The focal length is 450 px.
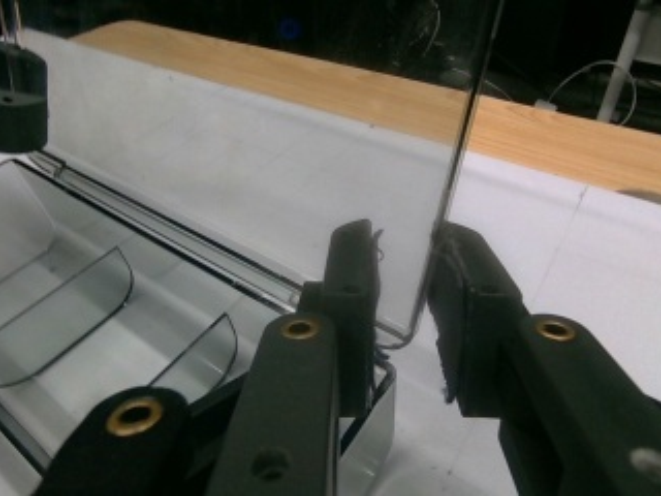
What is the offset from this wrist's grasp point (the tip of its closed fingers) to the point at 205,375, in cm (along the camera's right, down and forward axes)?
(-6.0, 3.7, 4.5)

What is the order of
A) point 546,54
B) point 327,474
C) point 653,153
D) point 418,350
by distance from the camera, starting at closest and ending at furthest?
1. point 327,474
2. point 418,350
3. point 653,153
4. point 546,54

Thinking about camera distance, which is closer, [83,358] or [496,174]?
[83,358]

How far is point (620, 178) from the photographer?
0.766ft

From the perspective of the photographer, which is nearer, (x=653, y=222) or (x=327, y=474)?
(x=327, y=474)

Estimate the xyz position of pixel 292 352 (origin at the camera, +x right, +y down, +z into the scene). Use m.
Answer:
(-0.005, 0.015, 0.065)

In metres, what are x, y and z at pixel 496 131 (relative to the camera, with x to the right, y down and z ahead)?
(0.107, -0.075, 0.280)

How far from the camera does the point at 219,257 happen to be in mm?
130

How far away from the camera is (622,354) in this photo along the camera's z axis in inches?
5.64

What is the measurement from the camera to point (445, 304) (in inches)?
3.39

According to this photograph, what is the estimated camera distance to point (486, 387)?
0.252 feet

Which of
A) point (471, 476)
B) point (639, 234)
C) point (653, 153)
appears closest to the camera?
point (471, 476)

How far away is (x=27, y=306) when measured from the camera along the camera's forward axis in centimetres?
18.8

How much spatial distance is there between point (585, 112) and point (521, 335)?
1.617m

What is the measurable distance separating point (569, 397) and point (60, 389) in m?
0.165

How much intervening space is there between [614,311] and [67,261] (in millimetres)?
224

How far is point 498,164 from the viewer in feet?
0.734

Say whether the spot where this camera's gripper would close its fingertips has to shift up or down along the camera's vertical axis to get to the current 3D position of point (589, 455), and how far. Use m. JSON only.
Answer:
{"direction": "down", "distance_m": 0.016}

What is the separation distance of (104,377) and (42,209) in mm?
88

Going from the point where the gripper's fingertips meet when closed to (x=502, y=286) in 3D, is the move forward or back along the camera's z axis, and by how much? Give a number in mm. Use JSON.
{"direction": "back", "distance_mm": 36}

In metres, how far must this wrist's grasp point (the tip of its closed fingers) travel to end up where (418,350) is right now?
0.054

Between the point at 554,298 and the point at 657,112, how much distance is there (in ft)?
5.516

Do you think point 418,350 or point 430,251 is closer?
point 430,251

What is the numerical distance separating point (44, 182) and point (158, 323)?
7.1cm

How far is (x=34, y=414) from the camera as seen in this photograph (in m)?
0.154

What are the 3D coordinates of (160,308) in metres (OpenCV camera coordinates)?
(-0.065, 0.024, 0.180)

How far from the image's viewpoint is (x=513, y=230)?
190 mm
